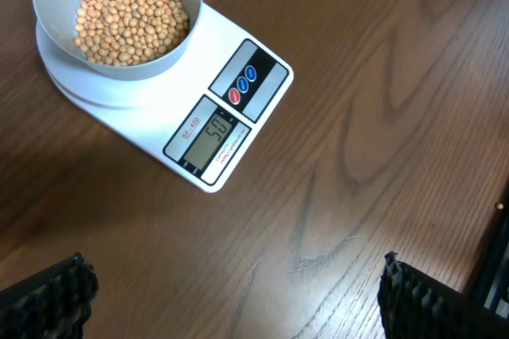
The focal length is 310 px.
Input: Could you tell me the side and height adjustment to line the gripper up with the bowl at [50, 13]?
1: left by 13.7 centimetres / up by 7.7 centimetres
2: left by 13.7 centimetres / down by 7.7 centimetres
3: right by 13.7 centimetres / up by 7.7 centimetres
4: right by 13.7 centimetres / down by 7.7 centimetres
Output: 1
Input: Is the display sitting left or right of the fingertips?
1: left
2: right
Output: 1
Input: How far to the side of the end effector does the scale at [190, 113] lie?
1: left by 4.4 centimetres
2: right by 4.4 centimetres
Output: 1
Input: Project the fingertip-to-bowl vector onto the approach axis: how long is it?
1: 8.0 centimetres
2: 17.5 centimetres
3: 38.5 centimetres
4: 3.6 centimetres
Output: 2
